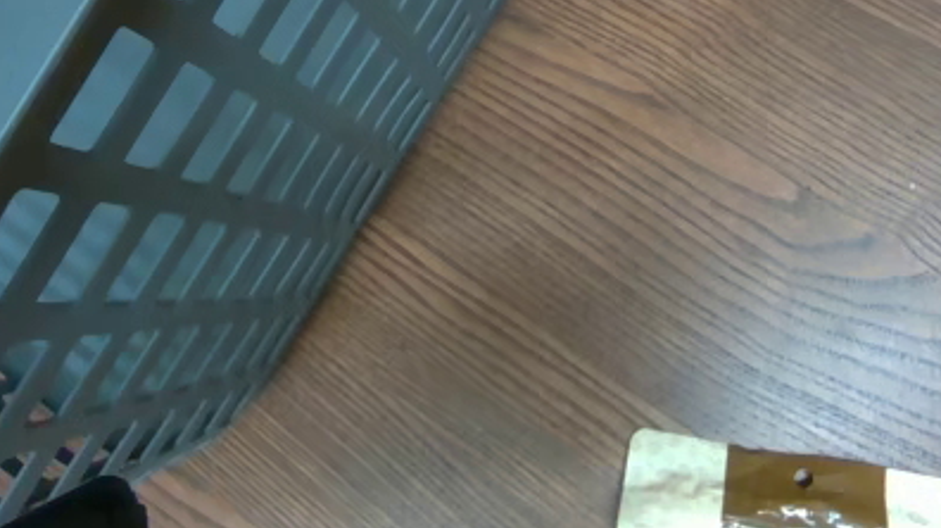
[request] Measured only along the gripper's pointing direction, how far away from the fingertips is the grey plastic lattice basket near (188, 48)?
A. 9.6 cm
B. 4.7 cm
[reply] A
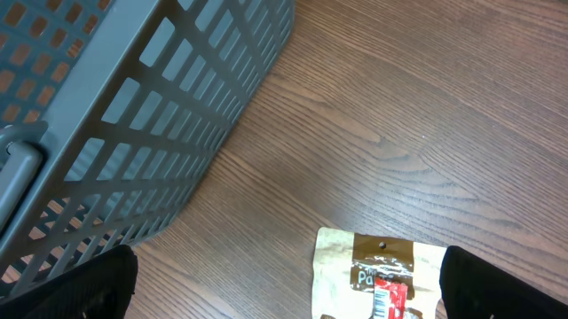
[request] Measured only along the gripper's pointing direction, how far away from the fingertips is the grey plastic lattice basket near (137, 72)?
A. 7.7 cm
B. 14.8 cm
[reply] A
